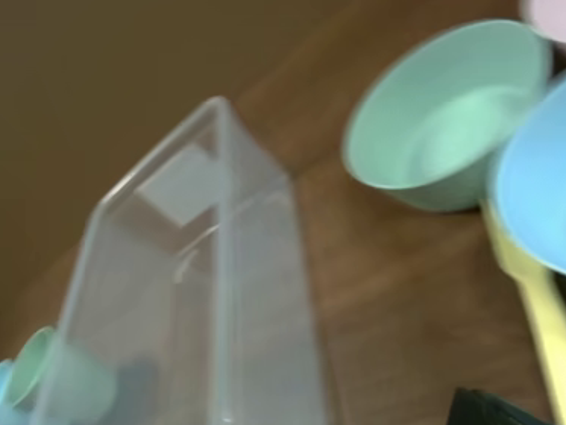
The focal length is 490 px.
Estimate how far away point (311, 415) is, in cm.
27.1
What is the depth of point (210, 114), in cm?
40.7
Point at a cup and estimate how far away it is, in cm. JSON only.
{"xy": [50, 357], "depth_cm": 36.2}
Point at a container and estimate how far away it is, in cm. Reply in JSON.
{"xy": [188, 307], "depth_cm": 44.6}
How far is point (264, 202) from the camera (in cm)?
35.1
